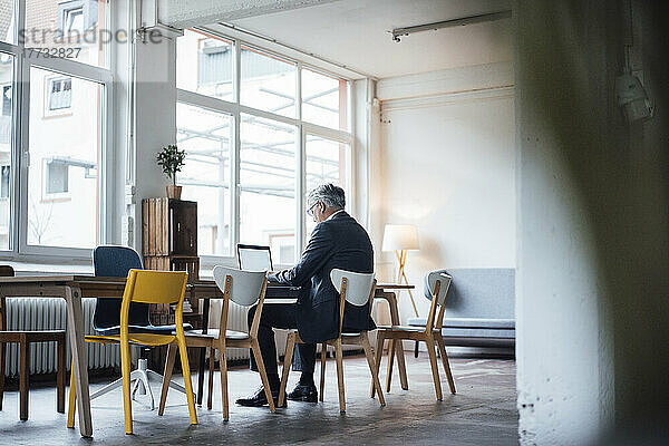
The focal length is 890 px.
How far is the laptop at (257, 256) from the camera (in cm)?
613.7
